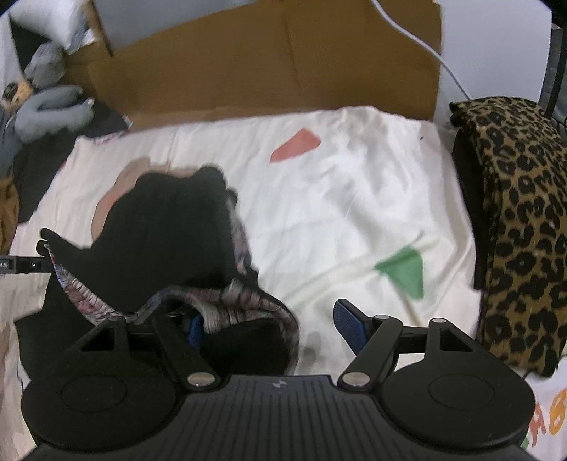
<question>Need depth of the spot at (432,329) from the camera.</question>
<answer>0.075 metres.</answer>
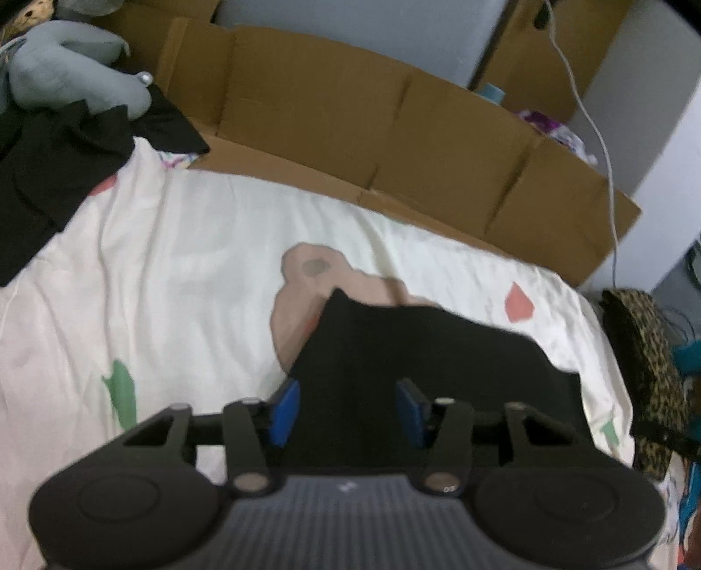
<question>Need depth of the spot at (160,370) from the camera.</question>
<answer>0.220 metres.</answer>
